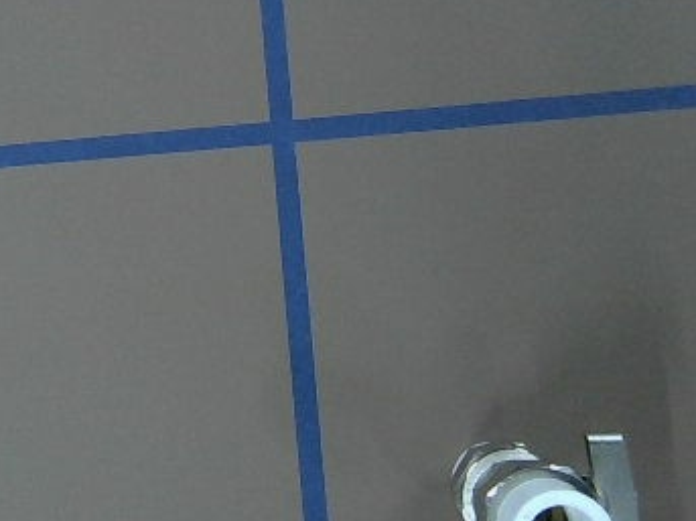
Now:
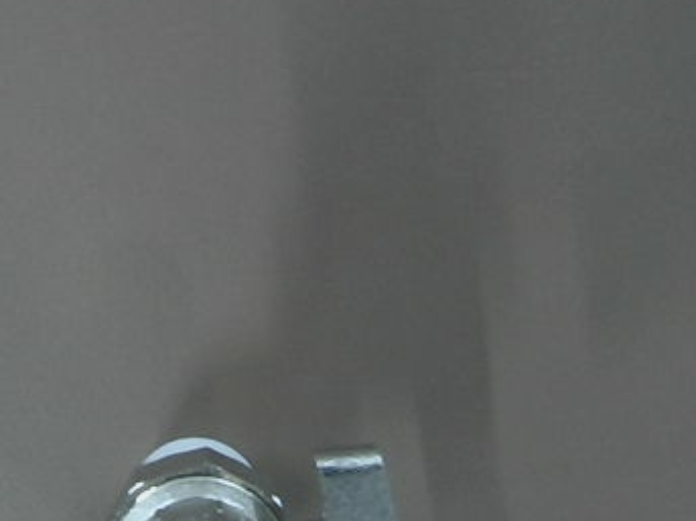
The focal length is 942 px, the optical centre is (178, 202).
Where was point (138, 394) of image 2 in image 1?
[458, 415]
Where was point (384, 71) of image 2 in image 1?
[605, 235]
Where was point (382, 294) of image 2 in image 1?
[604, 364]
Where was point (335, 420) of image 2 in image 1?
[576, 438]
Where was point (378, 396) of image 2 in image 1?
[602, 425]
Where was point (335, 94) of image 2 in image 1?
[577, 246]
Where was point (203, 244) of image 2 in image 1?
[499, 328]
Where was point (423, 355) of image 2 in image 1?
[629, 402]
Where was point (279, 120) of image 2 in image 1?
[544, 260]
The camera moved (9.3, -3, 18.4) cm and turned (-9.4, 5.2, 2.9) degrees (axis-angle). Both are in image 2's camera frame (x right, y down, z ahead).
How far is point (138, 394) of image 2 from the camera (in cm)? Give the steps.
Same point in image 1: (458, 415)
Lens distortion: small
Without the rotation = (458, 415) rotated by (9.4, -5.2, -2.9) degrees = (368, 242)
Parallax in x = 368 - 138 = 230 px
Pixels from centre = 368 - 178 = 190 px
Depth = (focal length * move right - pixels from centre * move ahead) / parallax = (942 * 9.3 - 190 * 18.4) / 230 = (8760.6 - 3496) / 230 = 5264.6 / 230 = 22.9 cm
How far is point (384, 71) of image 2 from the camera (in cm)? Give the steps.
Same point in image 1: (605, 235)
Lens distortion: small
Without the rotation = (605, 235) rotated by (9.4, -5.2, -2.9) degrees = (506, 62)
Parallax in x = 506 - 384 = 122 px
Pixels from centre = 506 - 178 = 328 px
Depth = (focal length * move right - pixels from centre * move ahead) / parallax = (942 * 9.3 - 328 * 18.4) / 122 = (8760.6 - 6035.2) / 122 = 2725.4 / 122 = 22.3 cm
